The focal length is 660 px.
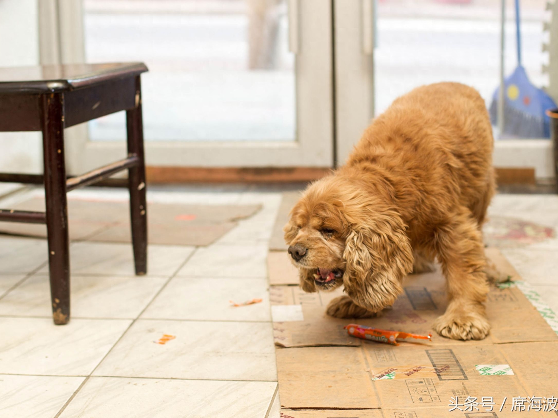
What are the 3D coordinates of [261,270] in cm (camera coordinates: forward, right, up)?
(285, -7, -27)

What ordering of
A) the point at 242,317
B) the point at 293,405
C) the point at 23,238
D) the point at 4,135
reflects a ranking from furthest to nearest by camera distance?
1. the point at 4,135
2. the point at 23,238
3. the point at 242,317
4. the point at 293,405

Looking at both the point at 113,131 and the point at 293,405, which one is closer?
the point at 293,405

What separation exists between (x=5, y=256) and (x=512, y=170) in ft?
9.68

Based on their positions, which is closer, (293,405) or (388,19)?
(293,405)

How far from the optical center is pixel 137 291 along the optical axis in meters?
2.62

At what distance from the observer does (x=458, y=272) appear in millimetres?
2216

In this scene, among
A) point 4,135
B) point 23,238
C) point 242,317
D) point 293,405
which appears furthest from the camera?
point 4,135

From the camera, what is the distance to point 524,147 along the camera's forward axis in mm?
4031

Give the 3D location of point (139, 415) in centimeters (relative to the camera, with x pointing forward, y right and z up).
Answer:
(175, -37, -55)

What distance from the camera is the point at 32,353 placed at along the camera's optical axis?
2.11 metres

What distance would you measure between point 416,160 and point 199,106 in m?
2.54

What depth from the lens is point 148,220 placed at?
3.55 meters

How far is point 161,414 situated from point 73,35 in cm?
316

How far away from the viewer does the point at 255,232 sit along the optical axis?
11.1 feet

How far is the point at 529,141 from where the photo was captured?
408 cm

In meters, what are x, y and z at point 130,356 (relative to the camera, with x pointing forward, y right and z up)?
(2.08, -0.47, -0.47)

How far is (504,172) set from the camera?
4095 millimetres

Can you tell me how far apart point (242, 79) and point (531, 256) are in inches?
88.8

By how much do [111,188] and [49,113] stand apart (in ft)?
6.19

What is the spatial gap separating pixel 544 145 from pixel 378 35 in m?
1.25

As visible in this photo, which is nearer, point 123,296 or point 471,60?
point 123,296

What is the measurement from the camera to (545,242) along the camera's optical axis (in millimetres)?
3063
